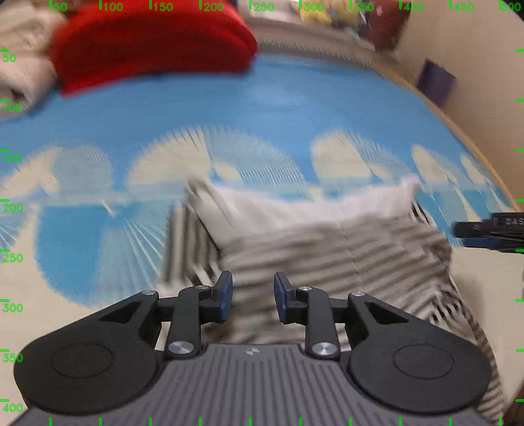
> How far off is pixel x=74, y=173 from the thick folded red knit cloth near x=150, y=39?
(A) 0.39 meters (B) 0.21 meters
A
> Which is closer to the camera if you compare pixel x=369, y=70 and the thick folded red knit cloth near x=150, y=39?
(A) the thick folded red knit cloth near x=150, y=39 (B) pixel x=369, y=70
A
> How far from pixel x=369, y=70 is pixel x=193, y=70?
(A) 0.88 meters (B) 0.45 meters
A
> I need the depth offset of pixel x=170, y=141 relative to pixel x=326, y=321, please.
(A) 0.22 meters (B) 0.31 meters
B
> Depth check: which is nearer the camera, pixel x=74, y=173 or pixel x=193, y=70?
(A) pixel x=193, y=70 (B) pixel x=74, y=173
B
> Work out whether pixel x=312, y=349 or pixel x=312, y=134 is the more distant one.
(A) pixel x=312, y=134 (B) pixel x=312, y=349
A
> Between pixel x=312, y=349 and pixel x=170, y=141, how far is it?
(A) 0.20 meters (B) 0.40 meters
B
